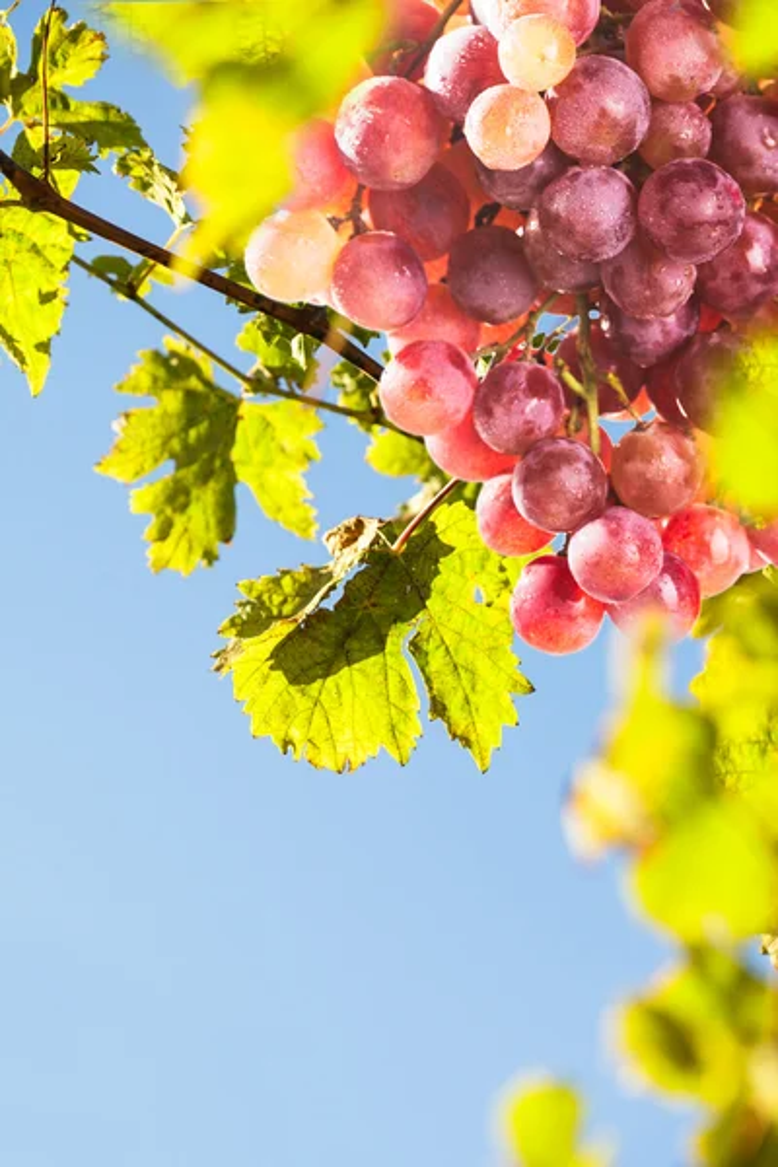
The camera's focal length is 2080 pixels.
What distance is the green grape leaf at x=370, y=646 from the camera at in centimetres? 48.7 cm
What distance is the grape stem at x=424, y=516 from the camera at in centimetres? 49.1 cm
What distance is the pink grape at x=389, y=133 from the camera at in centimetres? 36.2 cm
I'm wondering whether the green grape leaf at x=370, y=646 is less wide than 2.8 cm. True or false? false
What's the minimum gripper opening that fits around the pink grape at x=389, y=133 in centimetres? 2.0 cm
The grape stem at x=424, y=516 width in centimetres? 0.2 cm
